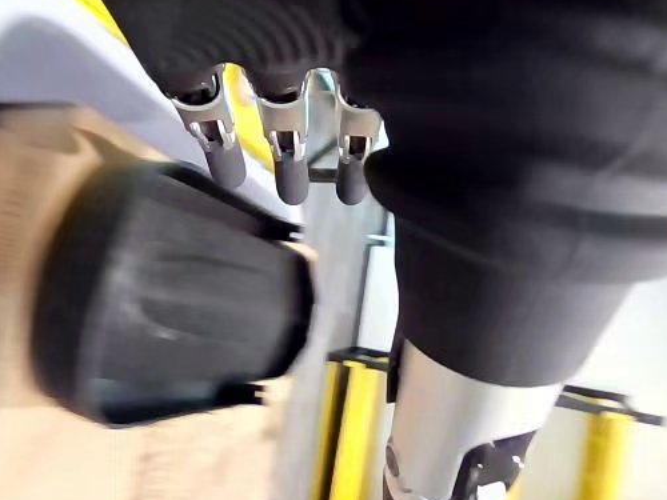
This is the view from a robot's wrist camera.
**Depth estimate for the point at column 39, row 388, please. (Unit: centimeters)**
Around 20.3 cm.

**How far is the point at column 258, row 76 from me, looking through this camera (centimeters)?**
Around 11.6 cm.

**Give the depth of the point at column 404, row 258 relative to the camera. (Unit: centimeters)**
Around 7.6 cm.

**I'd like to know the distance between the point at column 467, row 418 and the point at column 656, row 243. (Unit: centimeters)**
Around 4.8 cm.

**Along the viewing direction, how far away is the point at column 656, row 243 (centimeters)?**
Around 5.6 cm.

